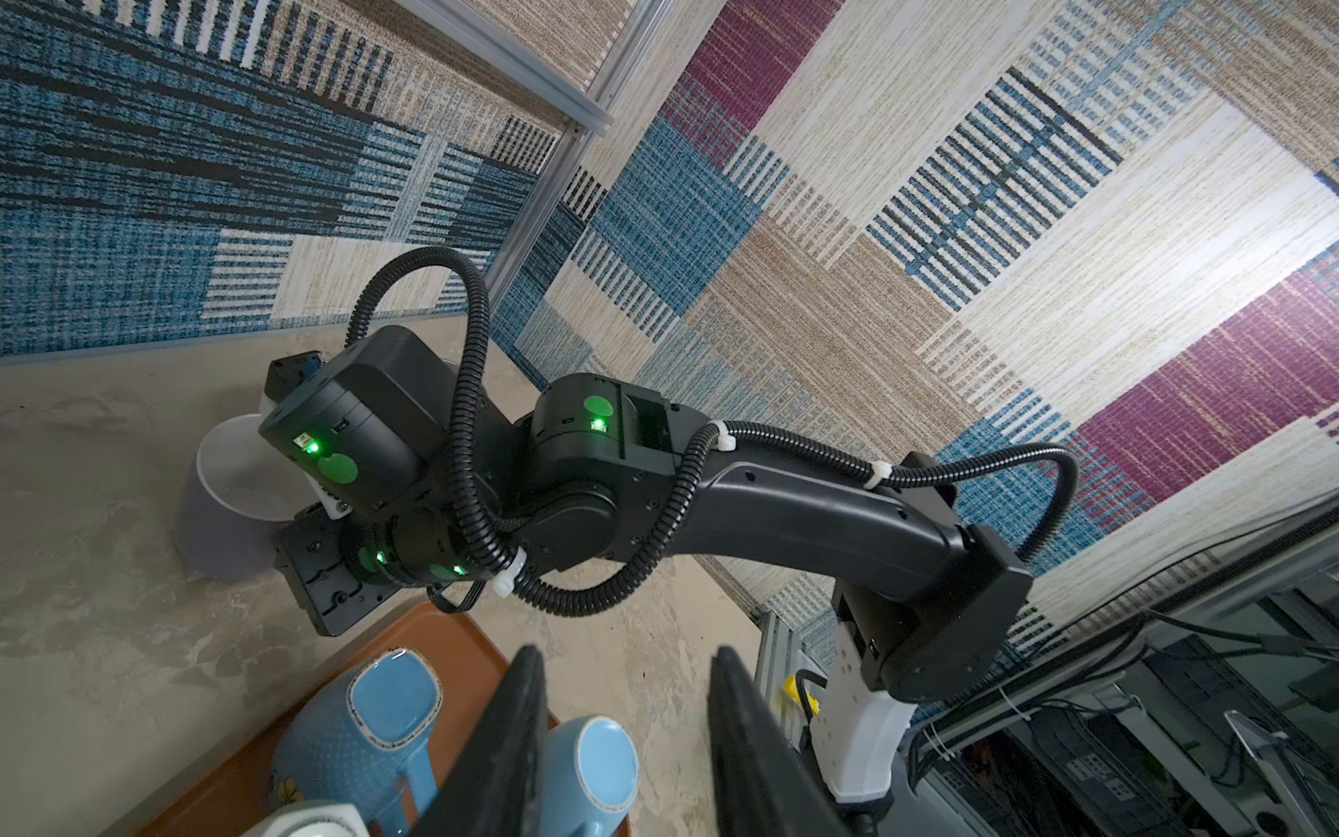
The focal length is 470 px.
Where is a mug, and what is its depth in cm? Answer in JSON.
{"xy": [356, 739], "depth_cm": 25.9}
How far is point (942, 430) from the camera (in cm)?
65.8
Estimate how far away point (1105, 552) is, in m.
0.62
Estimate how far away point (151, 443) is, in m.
0.39
